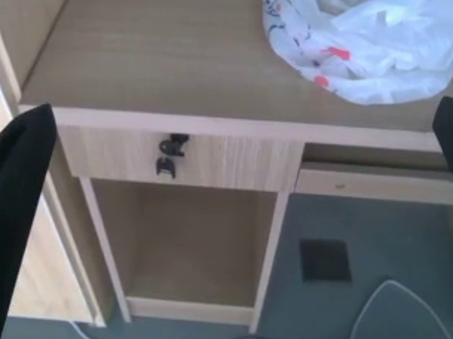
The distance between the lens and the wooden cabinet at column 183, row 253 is 105.5 centimetres.
